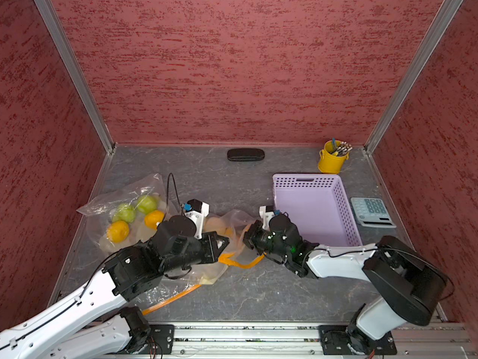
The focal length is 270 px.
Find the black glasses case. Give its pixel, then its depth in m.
(237, 153), 1.185 m
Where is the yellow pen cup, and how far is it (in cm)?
(331, 159), 107.5 cm
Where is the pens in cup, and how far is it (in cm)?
(339, 148), 99.7 cm
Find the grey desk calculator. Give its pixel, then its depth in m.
(370, 212), 1.000 m
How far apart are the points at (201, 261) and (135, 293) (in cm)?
16.4
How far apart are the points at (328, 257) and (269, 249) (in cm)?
18.9
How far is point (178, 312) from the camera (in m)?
0.803
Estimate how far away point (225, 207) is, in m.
1.032
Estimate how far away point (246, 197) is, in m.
1.060
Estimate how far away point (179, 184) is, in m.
1.098
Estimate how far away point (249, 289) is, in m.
0.847
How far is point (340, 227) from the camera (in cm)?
97.6
